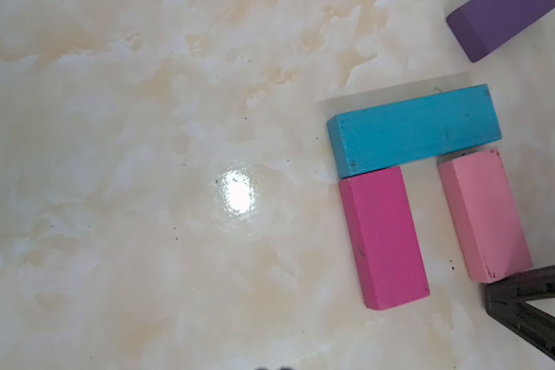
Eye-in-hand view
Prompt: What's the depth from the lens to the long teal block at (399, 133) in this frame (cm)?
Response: about 21.7 centimeters

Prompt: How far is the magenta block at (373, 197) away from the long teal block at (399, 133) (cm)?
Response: about 3.4 centimeters

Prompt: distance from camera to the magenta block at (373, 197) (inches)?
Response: about 8.2 inches

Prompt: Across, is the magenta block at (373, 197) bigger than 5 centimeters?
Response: no

